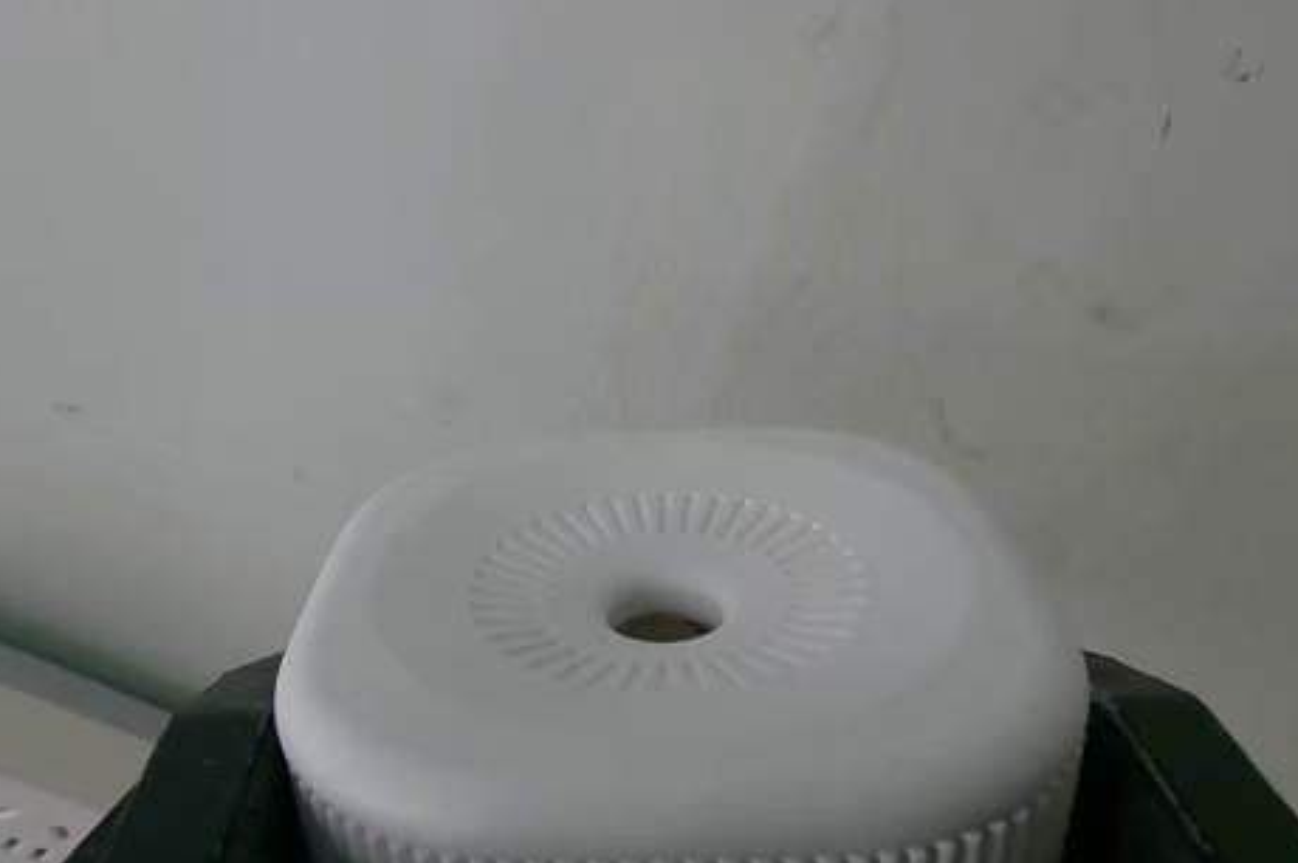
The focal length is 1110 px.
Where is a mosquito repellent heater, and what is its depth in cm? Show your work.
Location: (681, 731)
Edges: (308, 831), (1062, 831)
Span in the image = 1062 − 308 = 754 px
Physical span ≈ 4.8 cm
Depth = focal length × physical span / span in the image = 1110 × 4.8 / 754 = 7.1 cm
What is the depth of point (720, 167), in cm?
15.0
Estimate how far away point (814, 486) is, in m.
0.096
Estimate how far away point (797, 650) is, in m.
0.074
